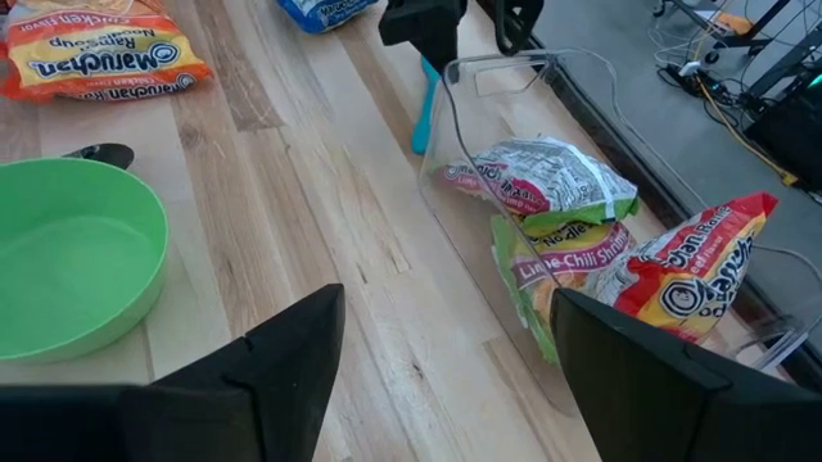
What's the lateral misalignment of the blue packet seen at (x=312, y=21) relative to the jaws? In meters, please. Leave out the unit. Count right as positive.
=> -0.110
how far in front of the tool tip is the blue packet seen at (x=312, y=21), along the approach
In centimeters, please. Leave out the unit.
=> 37.1
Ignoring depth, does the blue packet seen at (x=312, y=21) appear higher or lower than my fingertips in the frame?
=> higher
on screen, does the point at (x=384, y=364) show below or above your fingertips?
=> below
